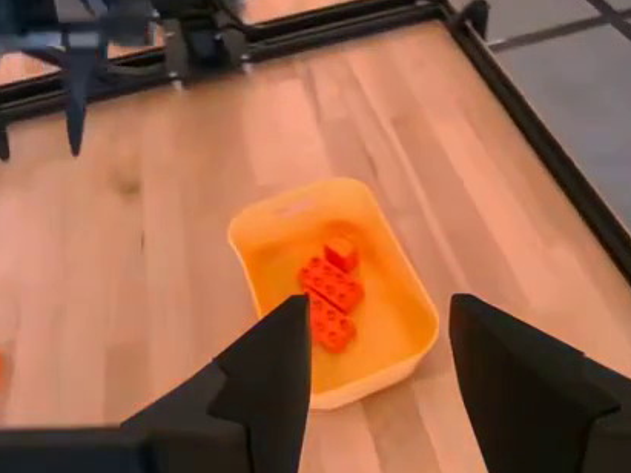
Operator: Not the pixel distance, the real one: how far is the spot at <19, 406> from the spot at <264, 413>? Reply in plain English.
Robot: Straight-line distance, the spot at <19, 406> to the spot at <264, 413>: 0.544 m.
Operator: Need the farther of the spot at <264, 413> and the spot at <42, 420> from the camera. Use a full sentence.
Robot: Of the spot at <264, 413> and the spot at <42, 420>, the one with the larger depth is the spot at <42, 420>.
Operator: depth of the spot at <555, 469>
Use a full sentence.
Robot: The spot at <555, 469> appears at a camera distance of 0.067 m.
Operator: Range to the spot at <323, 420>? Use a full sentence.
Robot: The range from the camera to the spot at <323, 420> is 0.452 m.
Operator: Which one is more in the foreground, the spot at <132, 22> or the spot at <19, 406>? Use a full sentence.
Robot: Out of the spot at <132, 22> and the spot at <19, 406>, closest to the camera is the spot at <132, 22>.
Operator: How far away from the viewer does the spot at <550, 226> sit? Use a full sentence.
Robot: The depth at the spot at <550, 226> is 0.532 m.
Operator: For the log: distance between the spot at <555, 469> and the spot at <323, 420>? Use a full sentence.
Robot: The Euclidean distance from the spot at <555, 469> to the spot at <323, 420> measures 0.408 m.
